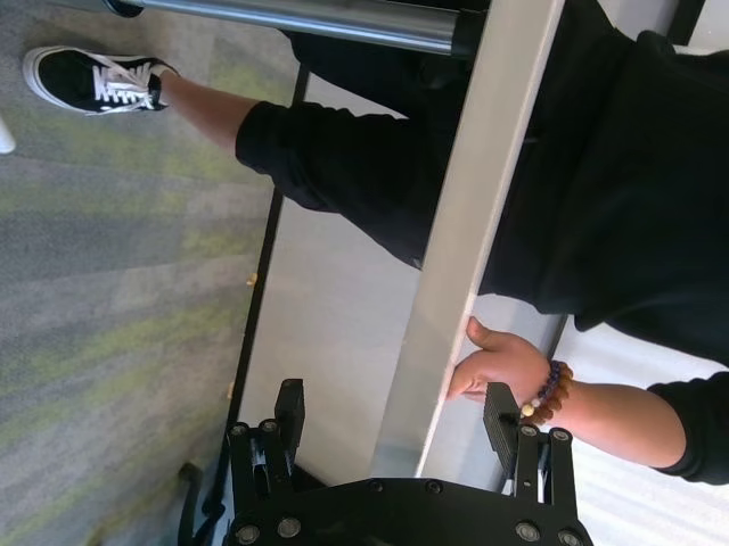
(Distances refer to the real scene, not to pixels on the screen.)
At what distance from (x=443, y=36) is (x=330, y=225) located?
3.884 ft

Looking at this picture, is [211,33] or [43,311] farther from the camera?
[211,33]

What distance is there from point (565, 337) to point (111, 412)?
1.233m

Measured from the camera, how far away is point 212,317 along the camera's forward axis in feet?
4.655

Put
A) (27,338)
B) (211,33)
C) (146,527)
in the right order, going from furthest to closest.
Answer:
1. (146,527)
2. (211,33)
3. (27,338)

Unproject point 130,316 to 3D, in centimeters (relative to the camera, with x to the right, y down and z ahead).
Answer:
(-57.2, 10.1, 109.2)

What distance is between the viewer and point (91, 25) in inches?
31.36

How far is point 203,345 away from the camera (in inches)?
55.86

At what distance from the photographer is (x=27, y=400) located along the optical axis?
0.906 meters

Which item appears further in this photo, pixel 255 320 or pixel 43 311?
pixel 255 320

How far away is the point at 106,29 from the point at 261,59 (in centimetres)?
49.5

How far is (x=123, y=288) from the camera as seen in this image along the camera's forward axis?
104.6cm

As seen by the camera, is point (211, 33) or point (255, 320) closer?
point (211, 33)

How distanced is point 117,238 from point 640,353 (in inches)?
52.84

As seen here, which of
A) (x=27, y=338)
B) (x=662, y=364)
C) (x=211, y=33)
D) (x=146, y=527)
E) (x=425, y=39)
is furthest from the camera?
(x=146, y=527)

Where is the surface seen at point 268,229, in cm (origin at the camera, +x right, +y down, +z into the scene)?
(-33.1, -16.0, 154.8)

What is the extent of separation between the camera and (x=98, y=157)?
0.886 m

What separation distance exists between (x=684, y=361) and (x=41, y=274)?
1505mm

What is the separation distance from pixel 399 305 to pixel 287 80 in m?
0.789

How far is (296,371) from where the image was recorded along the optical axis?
1.590 m

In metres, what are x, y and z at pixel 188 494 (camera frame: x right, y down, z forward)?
(-0.591, 0.736, 1.497)

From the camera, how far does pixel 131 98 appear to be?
2.710 ft

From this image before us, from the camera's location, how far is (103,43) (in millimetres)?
824
